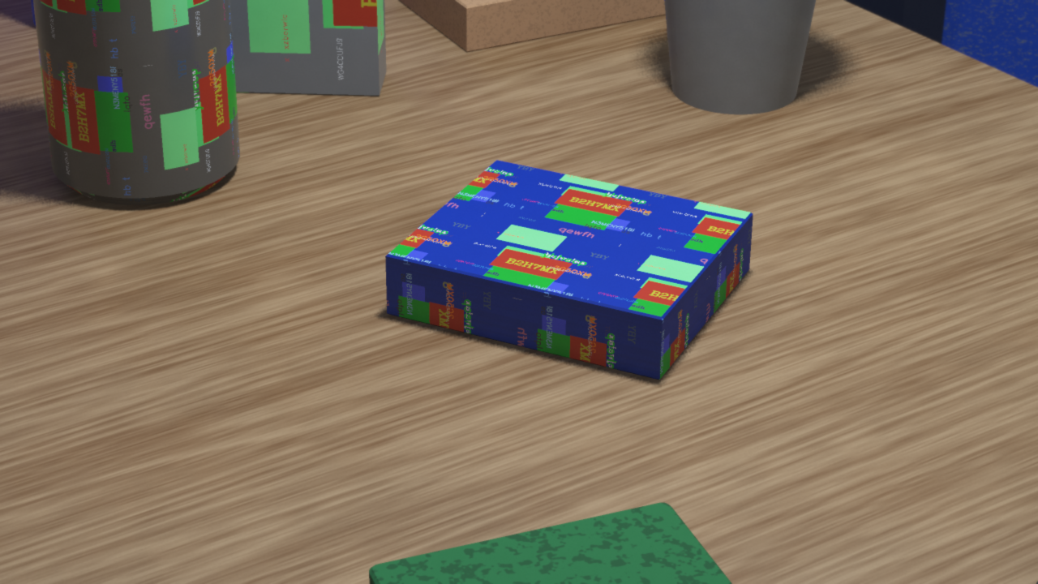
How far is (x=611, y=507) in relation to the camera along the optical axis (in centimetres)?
67.6

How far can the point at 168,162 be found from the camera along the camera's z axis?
33.72 inches

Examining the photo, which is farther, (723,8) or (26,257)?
(723,8)

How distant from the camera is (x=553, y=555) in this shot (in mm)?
610

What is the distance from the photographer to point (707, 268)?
2.523ft

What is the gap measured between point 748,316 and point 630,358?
0.064 m

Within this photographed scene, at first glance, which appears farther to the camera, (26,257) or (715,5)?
(715,5)

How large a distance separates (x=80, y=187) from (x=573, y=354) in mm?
238

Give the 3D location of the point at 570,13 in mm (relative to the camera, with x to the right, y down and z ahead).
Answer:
(26, -138, 1037)

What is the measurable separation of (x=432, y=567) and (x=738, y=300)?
23.6 centimetres

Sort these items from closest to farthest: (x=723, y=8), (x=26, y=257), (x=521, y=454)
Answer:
(x=521, y=454) → (x=26, y=257) → (x=723, y=8)

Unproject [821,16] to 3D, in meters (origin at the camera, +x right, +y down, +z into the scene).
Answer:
(0.155, -0.140, 1.064)

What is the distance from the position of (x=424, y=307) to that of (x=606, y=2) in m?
0.316

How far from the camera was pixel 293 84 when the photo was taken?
0.969m

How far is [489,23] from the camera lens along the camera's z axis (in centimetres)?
101.7

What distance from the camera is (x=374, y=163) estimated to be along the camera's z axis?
906 mm

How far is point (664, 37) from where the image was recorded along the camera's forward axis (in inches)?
40.85

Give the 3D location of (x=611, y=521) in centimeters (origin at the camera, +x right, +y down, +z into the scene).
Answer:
(2.8, 6.9, 62.5)

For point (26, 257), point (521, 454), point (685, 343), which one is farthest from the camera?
point (26, 257)

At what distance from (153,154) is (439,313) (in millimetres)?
156

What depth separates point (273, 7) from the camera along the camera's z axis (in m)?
0.952

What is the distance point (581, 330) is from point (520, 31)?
312 millimetres

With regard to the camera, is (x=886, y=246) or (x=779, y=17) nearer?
(x=886, y=246)
